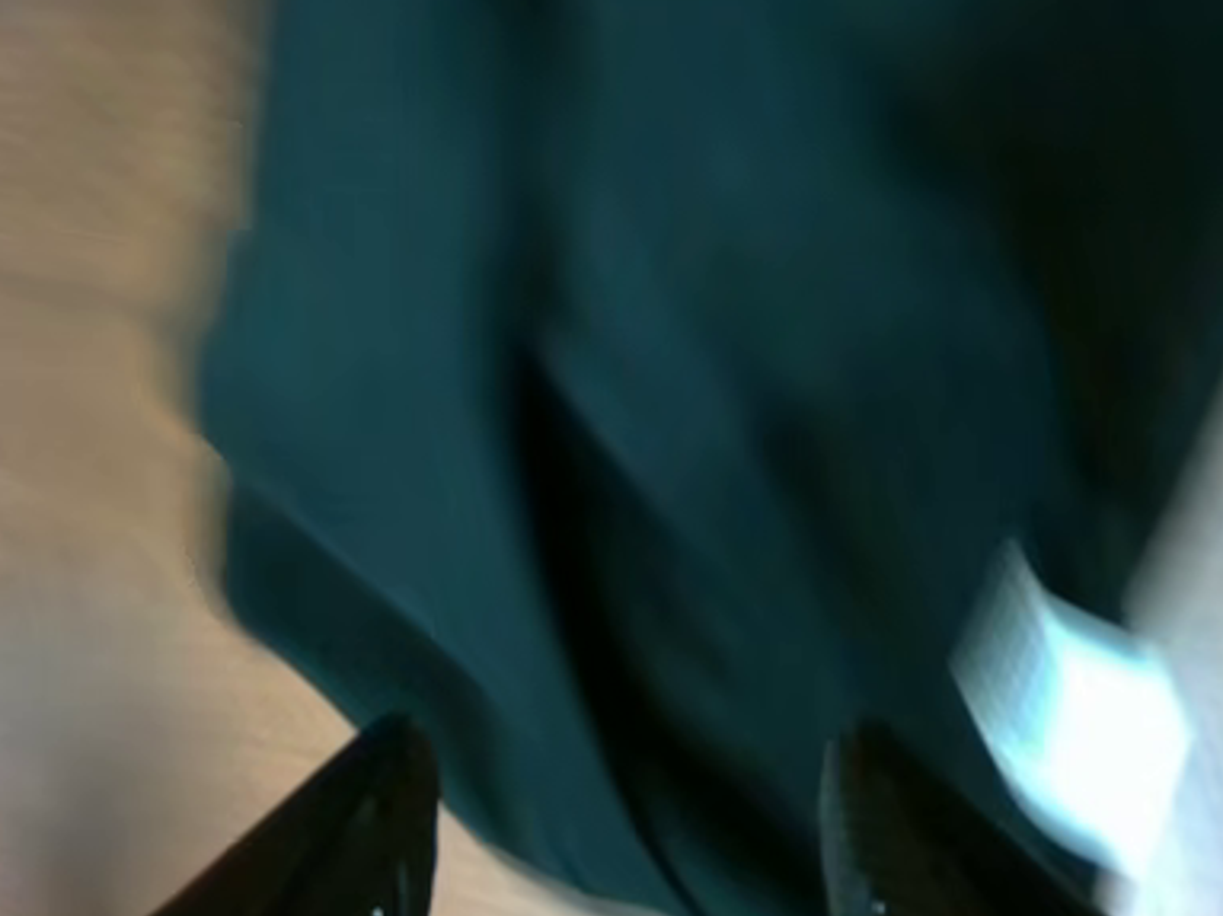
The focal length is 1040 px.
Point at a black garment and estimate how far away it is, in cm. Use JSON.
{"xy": [796, 122], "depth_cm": 19.4}
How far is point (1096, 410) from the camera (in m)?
0.188
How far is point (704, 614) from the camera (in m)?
0.228
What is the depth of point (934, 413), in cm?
19.9
